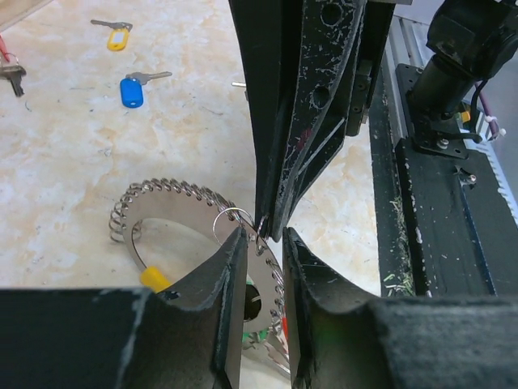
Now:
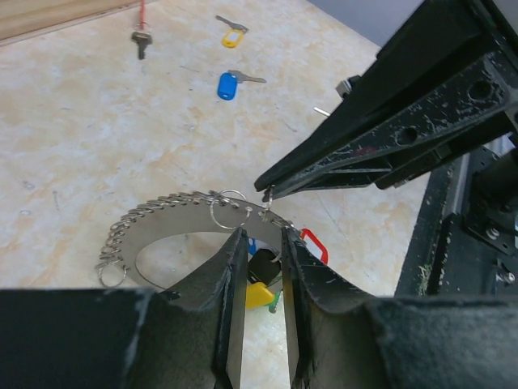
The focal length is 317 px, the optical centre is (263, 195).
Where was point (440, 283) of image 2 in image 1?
[415, 210]
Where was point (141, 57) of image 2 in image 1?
[18, 93]
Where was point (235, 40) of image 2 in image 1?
[122, 41]
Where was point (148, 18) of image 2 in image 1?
[10, 47]
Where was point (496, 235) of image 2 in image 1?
[446, 144]
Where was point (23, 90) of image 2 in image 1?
out of view
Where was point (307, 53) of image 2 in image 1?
[205, 29]
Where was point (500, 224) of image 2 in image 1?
[446, 132]
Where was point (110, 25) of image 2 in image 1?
out of view
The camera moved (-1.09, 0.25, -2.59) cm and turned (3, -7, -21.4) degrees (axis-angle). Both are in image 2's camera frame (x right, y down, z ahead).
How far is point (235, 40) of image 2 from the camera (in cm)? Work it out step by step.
Same point in image 1: (122, 41)
Lens distortion: small
Corrected for the turn = (122, 41) rotated by (-3, 7, 21.4) degrees = (226, 34)
Disparity in x = 226 - 235 = -9 px, too small to triangulate
Depth by eye: about 45.8 cm
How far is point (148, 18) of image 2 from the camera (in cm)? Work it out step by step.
Same point in image 1: (10, 47)
Lens distortion: small
Corrected for the turn = (10, 47) rotated by (-3, 7, 21.4) degrees = (132, 9)
Disparity in x = 132 - 148 = -16 px
Pixels from centre = 132 - 263 = -131 px
Depth = (focal length * move right - pixels from centre * move ahead) / disparity = (317 * (-1.09) - (-131) * (-2.59)) / (-16) = (-345.53 - 339.29) / (-16) = -684.82 / (-16) = 42.8 cm
